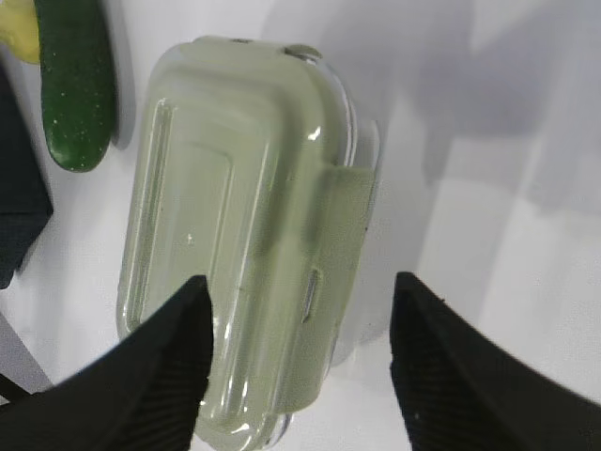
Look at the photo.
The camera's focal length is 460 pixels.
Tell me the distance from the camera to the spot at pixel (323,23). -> 204 millimetres
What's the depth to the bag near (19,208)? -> 367 millimetres
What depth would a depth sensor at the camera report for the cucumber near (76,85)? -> 289 millimetres
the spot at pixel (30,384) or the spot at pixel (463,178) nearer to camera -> the spot at pixel (463,178)
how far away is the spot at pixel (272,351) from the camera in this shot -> 148 millimetres
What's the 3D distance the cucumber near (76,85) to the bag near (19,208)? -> 138 millimetres
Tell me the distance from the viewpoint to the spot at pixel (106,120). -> 301 millimetres
